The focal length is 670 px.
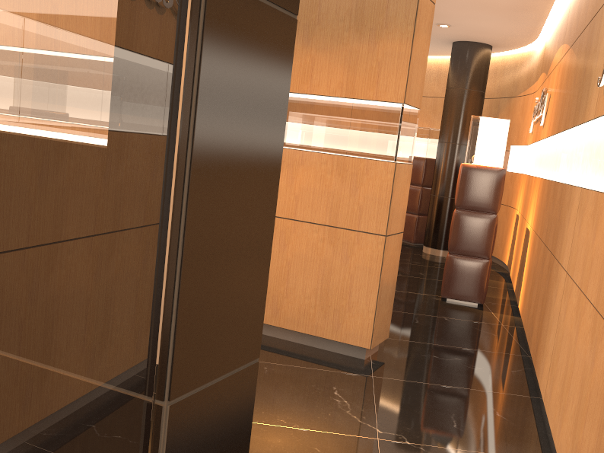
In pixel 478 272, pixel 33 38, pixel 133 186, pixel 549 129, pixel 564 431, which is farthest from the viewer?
pixel 478 272

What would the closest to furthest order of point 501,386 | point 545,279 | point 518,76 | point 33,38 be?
point 33,38
point 501,386
point 545,279
point 518,76

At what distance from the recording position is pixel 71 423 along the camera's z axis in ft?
3.70

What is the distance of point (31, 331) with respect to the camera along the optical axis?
99cm

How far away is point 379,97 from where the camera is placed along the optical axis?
4.68 metres

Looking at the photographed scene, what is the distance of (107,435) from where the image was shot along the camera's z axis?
125 centimetres

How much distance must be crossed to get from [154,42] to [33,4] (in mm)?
334

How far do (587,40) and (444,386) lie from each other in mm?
2628

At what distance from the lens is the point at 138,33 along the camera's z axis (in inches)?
45.6

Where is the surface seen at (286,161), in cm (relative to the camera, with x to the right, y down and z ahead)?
(-11, -48, 502)

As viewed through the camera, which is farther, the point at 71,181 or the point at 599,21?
the point at 599,21

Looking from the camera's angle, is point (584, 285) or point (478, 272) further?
point (478, 272)

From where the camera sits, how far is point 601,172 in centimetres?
341

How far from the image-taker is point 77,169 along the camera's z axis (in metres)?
1.05

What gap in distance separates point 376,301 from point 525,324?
74.7 inches

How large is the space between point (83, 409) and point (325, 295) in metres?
3.83

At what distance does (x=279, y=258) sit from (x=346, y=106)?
4.04ft

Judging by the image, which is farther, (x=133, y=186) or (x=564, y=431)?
(x=564, y=431)

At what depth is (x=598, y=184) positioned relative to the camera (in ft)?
11.3

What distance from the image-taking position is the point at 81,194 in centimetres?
106

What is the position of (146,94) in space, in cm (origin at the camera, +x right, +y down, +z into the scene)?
(-27, -23, 122)

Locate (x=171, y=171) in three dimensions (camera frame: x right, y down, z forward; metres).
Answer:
(-0.26, -0.11, 1.36)

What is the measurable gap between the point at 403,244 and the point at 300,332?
6.70 m
